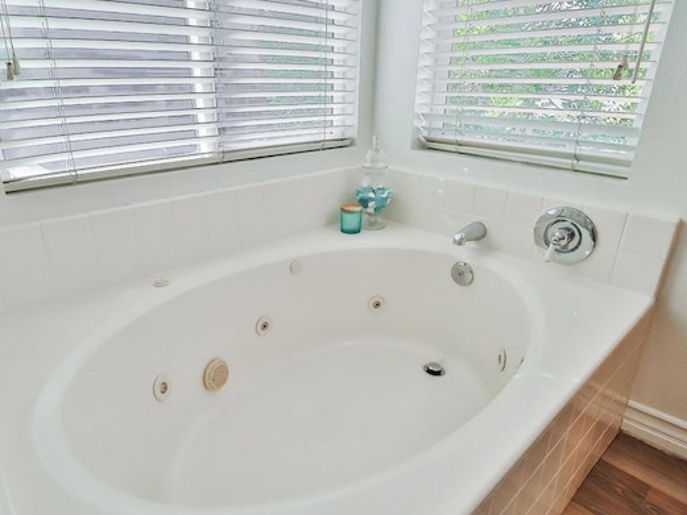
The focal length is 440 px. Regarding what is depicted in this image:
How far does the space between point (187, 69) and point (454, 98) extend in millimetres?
927

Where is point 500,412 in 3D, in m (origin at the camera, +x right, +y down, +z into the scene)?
(0.28, 0.28, 0.80)

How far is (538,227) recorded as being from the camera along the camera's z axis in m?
1.44

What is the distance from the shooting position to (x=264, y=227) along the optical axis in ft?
5.07

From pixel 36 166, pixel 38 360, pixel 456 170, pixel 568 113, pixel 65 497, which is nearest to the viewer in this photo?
pixel 65 497

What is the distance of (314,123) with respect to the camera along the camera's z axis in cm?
167

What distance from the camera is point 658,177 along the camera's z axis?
48.8 inches

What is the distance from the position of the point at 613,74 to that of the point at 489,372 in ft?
3.06

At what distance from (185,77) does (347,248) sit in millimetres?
763

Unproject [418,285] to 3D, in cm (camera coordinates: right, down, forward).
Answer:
(28, 10, 166)

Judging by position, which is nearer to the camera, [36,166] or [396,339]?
[36,166]

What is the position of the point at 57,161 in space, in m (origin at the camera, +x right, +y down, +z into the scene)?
(-0.71, -0.24, 1.07)

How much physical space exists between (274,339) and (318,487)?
1.80 feet

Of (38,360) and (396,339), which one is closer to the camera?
(38,360)

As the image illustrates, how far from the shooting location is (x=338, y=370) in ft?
5.13

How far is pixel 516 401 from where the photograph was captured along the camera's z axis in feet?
2.74

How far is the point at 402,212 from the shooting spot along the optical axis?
181cm

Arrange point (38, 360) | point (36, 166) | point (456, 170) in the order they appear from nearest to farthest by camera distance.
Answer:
point (38, 360)
point (36, 166)
point (456, 170)

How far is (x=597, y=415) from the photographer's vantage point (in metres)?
1.14

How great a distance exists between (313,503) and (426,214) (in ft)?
4.22

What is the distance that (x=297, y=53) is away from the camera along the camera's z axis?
1505mm

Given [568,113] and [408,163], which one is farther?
[408,163]

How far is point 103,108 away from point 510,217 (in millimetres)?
1260
